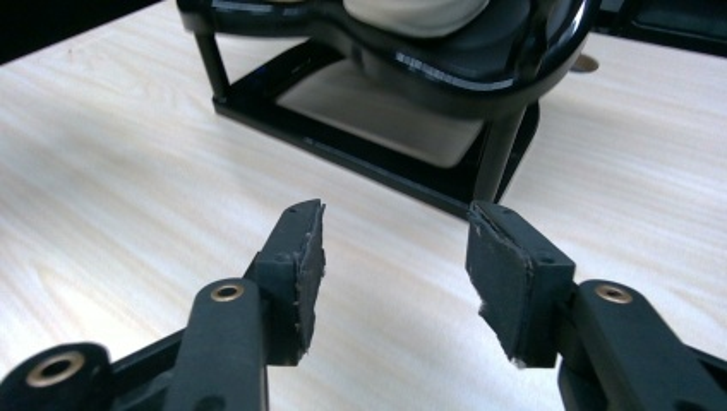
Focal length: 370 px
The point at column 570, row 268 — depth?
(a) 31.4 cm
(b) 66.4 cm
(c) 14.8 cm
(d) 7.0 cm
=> (d) 7.0 cm
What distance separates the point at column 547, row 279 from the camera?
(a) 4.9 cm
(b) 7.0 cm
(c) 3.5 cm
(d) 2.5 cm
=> (b) 7.0 cm
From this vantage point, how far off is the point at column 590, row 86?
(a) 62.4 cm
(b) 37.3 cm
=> (b) 37.3 cm
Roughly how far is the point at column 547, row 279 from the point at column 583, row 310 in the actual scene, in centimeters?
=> 0.8 cm
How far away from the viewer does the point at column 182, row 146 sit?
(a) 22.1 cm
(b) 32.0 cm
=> (b) 32.0 cm
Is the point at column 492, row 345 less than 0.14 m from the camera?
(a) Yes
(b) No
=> (b) No
